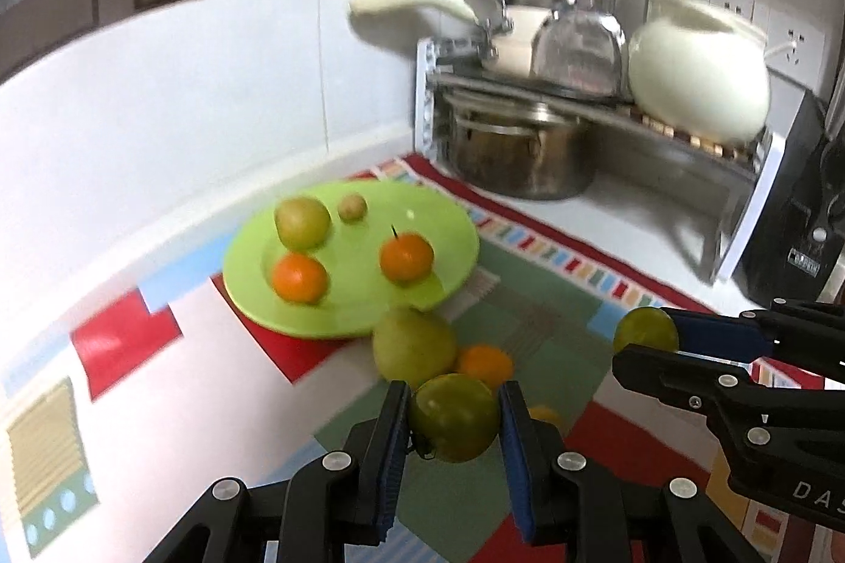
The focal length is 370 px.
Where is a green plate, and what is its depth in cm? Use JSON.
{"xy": [361, 293], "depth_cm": 27.9}
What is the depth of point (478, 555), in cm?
15.1
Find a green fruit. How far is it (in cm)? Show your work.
Position in the image: (452, 411)
Edge pixels: (426, 382), (486, 449)
Span in pixels = √((486 − 426)² + (449 − 382)²) = 90 px
Actual span ≈ 2.8 cm
Depth = focal length × actual span / span in pixels = 370 × 2.8 / 90 = 11.5 cm
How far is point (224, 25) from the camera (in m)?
0.217
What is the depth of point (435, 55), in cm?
38.2
